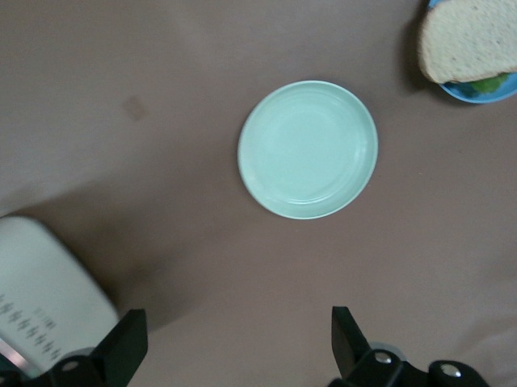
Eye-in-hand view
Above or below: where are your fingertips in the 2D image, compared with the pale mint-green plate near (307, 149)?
Below.

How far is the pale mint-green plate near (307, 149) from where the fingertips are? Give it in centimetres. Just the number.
33.3

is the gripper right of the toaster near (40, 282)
Yes.

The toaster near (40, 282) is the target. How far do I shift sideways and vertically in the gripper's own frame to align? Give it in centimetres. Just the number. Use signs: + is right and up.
-27.3, -6.8

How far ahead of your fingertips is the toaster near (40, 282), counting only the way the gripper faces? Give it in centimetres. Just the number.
22.8

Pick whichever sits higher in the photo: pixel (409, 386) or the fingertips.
The fingertips.

